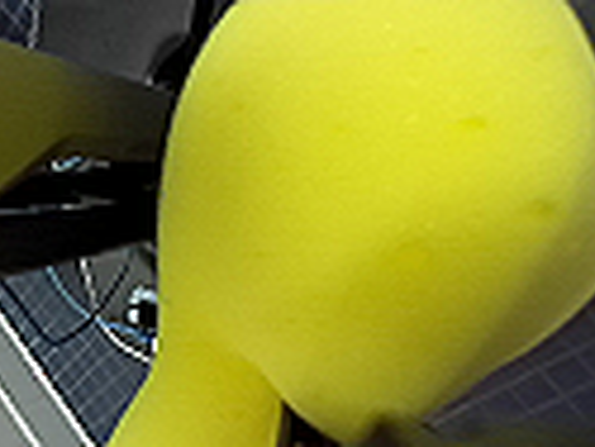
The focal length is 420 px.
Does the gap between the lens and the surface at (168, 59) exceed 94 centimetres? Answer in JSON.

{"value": false}

